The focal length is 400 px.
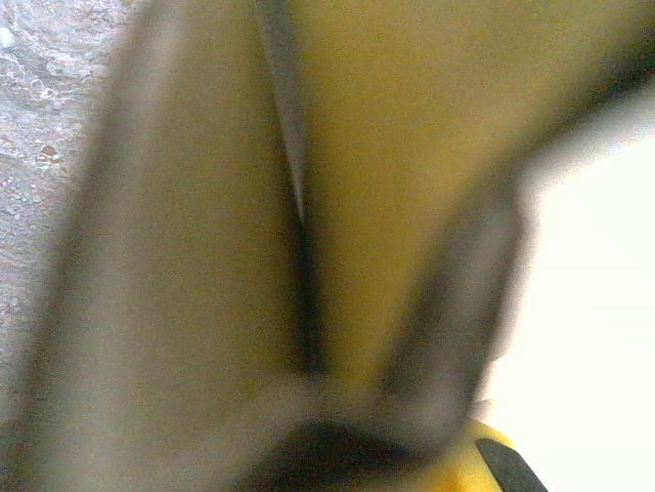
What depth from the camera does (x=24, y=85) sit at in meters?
0.192

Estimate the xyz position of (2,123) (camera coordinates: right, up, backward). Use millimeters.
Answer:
(-152, 57, -183)

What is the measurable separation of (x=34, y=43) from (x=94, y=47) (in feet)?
0.088

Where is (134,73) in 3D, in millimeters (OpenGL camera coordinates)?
(-112, 98, -225)

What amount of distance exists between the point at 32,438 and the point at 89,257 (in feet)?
0.255

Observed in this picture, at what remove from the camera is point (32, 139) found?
18.8cm

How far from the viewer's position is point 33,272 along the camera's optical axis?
175mm

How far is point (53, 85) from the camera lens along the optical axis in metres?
0.199

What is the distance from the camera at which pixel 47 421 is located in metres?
0.164

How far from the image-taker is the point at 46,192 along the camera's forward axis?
18.6 cm

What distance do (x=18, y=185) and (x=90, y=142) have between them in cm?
3.8

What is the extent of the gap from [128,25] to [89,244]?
0.133 meters

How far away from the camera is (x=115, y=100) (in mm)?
215

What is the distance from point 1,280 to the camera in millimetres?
168

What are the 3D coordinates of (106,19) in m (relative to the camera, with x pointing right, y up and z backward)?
(-0.127, 0.127, -0.223)

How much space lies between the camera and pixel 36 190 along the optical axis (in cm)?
18.4

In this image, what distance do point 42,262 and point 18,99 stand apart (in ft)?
0.263
